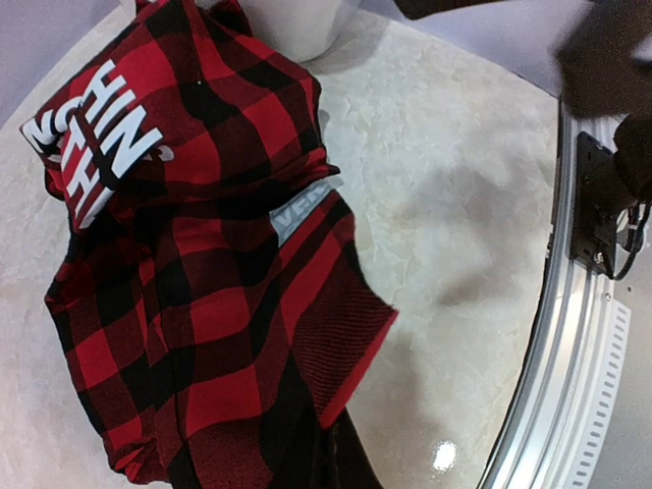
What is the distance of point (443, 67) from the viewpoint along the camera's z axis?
0.391m

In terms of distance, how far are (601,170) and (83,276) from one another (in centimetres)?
54.2

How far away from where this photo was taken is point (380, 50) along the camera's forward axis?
392 mm

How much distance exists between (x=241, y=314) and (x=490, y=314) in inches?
8.53

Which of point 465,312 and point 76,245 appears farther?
point 465,312

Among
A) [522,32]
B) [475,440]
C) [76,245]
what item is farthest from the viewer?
[522,32]

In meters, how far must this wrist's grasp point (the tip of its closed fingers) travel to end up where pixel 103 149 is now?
0.179

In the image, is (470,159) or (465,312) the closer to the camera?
(465,312)

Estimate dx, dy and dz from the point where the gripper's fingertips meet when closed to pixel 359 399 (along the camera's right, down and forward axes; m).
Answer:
(0.028, 0.074, 0.162)

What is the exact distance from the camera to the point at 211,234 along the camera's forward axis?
24.8cm

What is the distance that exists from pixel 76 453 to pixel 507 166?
1.710ft

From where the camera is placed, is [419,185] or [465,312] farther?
[419,185]

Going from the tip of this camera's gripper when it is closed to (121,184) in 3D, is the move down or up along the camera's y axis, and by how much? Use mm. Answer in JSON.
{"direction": "up", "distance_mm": 83}

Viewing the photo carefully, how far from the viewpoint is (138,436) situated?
0.208 meters

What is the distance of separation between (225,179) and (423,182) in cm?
19.7

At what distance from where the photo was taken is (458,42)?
41.7 cm

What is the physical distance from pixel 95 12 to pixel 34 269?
431mm

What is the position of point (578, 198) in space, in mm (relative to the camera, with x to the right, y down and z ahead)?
(301, -50, 333)

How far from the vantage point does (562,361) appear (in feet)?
0.889

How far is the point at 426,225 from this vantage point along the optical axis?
31.1cm

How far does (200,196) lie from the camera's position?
0.216 metres

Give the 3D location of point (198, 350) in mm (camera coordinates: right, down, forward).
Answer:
(-75, 66, 189)

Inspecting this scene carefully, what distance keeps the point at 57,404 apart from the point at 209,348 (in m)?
0.201

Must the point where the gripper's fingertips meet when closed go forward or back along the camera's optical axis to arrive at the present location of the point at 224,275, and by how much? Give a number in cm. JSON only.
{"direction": "forward", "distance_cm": 13.7}

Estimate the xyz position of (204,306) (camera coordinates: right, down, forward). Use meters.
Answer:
(-0.077, 0.043, 0.213)

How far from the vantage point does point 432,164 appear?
1.097 ft

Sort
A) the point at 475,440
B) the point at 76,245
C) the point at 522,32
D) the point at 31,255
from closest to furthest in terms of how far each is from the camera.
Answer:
the point at 76,245 → the point at 475,440 → the point at 31,255 → the point at 522,32
